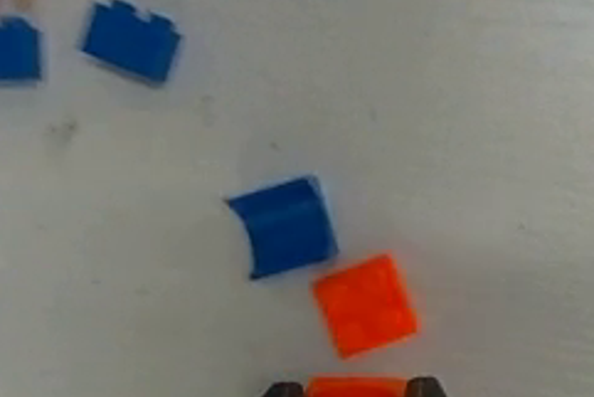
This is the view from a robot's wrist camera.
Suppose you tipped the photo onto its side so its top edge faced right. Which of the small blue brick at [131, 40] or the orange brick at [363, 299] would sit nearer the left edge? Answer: The orange brick
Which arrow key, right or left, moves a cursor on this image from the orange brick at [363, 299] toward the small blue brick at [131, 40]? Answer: Left
